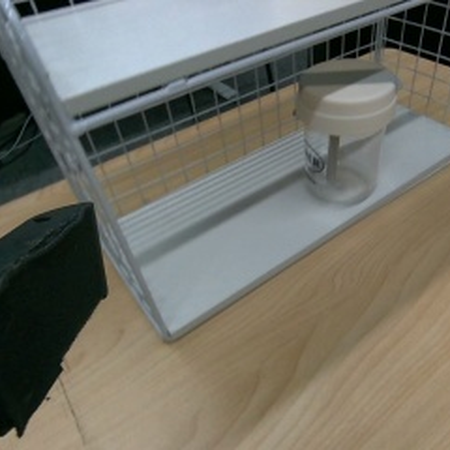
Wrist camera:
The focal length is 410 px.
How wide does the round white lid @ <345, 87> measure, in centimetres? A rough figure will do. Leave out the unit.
8
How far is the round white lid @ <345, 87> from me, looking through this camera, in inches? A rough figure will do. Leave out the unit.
13
